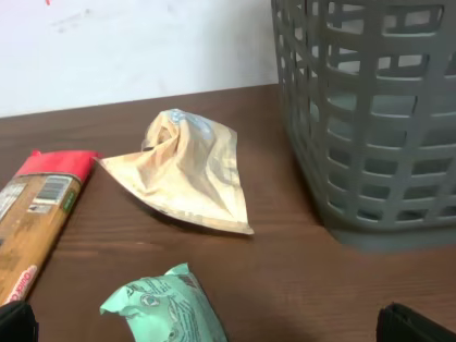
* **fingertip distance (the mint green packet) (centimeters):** 14.4
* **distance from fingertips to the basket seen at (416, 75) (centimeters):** 18.3
